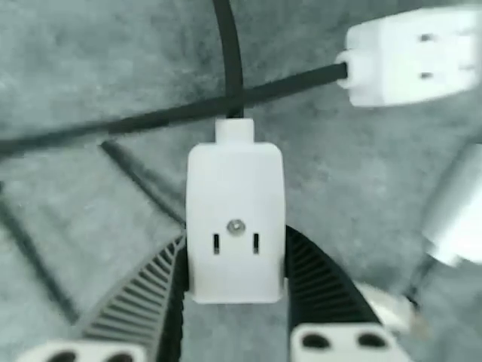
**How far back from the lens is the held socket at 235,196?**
Roughly 10.7 centimeters from the viewpoint.

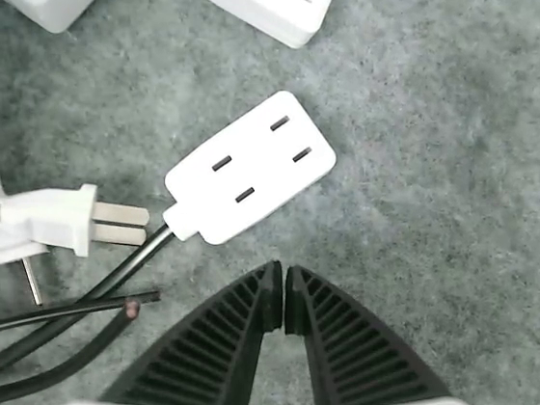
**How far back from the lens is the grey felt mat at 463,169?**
Roughly 16.8 centimeters from the viewpoint.

